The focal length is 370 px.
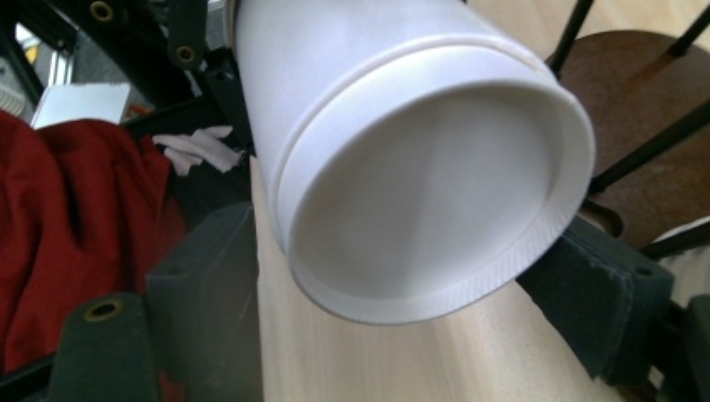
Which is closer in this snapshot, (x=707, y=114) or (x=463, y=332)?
(x=707, y=114)

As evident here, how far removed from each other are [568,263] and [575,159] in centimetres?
2.3

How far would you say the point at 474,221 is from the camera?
80mm

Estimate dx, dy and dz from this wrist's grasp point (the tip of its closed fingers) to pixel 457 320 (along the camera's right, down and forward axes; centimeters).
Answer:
(4.2, 5.2, 6.4)

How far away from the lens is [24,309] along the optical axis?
19.4cm

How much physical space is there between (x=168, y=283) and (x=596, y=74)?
0.733ft

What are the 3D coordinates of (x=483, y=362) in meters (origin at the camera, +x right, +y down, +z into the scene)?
(0.060, 0.076, 0.169)

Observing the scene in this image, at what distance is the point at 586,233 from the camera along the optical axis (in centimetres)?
7.8

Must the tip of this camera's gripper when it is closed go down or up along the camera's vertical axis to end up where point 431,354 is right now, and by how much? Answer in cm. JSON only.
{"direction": "down", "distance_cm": 6.7}

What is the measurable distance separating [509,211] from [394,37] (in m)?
0.05

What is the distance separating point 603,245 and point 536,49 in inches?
7.21

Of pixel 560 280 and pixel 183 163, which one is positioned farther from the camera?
pixel 183 163

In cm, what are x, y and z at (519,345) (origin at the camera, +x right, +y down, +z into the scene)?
(7.7, 6.8, 16.9)

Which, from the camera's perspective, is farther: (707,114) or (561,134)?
(707,114)

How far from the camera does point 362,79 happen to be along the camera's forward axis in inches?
2.15

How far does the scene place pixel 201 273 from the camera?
0.06 meters

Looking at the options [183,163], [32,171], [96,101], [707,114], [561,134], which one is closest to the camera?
[561,134]

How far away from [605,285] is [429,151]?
42 mm

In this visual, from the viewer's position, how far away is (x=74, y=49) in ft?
4.14

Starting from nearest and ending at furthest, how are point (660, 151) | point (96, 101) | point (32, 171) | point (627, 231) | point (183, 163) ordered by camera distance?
1. point (660, 151)
2. point (627, 231)
3. point (32, 171)
4. point (183, 163)
5. point (96, 101)

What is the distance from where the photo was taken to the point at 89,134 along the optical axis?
11.88 inches

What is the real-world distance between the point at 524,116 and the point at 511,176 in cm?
1.5

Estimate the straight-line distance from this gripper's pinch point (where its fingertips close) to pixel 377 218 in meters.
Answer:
0.04

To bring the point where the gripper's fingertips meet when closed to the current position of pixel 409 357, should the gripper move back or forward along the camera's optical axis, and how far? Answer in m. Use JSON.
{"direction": "forward", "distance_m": 0.063}

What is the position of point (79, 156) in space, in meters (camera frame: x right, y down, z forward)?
(-0.202, -0.032, 0.265)

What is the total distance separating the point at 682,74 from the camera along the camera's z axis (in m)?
0.19

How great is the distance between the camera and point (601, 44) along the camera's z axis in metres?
0.20
